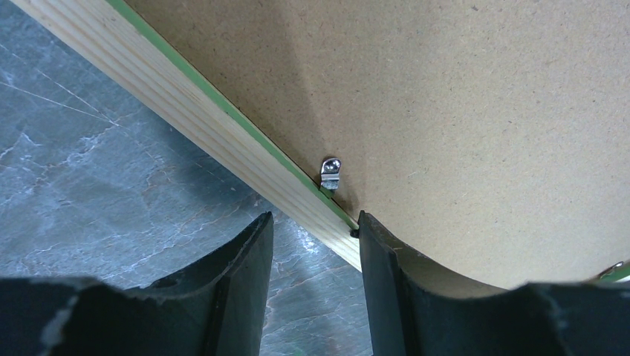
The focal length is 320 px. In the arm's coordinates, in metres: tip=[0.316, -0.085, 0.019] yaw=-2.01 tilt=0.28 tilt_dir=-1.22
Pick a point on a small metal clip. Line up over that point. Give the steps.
Small metal clip: pixel (331, 166)
Going straight down, the gripper lands at: (315, 218)
Gap right in the picture: about 0.007 m
Gap up in the picture: about 0.027 m
Picture right, in the arm's axes = (cos(yaw), sin(yaw)) = (cos(-2.01), sin(-2.01)) = (-0.425, -0.905)
Picture up, in the arm's axes = (-sin(yaw), cos(yaw)) = (0.905, -0.425)
Move = gap right * picture right + gap up * picture up = 0.007 * (-0.425, -0.905) + 0.027 * (0.905, -0.425) = (0.021, -0.018) m
New position = tip + move = (0.316, -0.085) + (0.021, -0.018) = (0.337, -0.103) m
Distance to move = sqrt(0.021^2 + (-0.018)^2) = 0.028 m
Lined up already (within 0.02 m)? 0.028 >= 0.02, so no
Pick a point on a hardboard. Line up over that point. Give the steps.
Hardboard: pixel (460, 96)
Going straight down, the gripper lands at: (315, 218)
Gap right in the picture: about 0.059 m
Gap up in the picture: about 0.054 m
Picture right, in the arm's axes = (cos(yaw), sin(yaw)) = (cos(-2.01), sin(-2.01)) = (-0.425, -0.905)
Picture up, in the arm's axes = (-sin(yaw), cos(yaw)) = (0.905, -0.425)
Move = gap right * picture right + gap up * picture up = 0.059 * (-0.425, -0.905) + 0.054 * (0.905, -0.425) = (0.024, -0.076) m
New position = tip + move = (0.316, -0.085) + (0.024, -0.076) = (0.340, -0.161) m
Distance to move = sqrt(0.024^2 + (-0.076)^2) = 0.080 m
Lined up already (within 0.02 m)? 0.080 >= 0.02, so no
